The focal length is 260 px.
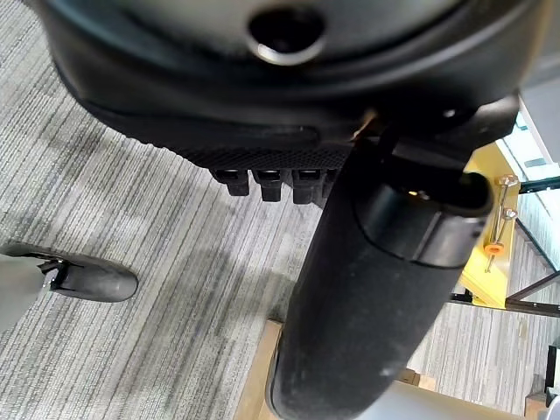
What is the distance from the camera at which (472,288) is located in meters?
0.794

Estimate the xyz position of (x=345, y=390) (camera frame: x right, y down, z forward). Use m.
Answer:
(0.017, 0.053, 0.083)

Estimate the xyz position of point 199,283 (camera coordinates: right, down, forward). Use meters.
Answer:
(-0.192, 0.126, 0.547)

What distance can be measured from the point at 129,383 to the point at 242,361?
21.5 centimetres

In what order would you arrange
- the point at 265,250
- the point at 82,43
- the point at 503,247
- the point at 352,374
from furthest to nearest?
the point at 503,247
the point at 265,250
the point at 352,374
the point at 82,43

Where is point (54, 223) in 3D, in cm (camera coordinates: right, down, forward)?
(-39.3, 0.2, 43.7)

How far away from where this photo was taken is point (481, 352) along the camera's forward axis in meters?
1.253

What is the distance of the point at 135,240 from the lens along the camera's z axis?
1.616 ft

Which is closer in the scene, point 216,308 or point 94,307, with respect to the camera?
point 94,307

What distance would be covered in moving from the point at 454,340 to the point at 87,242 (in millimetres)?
1315

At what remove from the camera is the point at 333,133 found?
0.200 feet

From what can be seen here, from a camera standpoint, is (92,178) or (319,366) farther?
(92,178)

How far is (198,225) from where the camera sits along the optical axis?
1.808 feet

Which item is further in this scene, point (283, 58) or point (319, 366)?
point (319, 366)

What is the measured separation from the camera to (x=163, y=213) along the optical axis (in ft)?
1.700

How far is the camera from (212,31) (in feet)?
0.142

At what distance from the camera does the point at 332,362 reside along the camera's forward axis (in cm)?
7.8

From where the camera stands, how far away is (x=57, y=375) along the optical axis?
0.431 m

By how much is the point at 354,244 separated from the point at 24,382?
61.1cm

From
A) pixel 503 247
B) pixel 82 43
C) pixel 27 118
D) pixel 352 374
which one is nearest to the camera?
pixel 82 43

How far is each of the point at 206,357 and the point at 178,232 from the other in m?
0.263

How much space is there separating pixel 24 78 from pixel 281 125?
2.010ft

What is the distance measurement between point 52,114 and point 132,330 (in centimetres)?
39.9
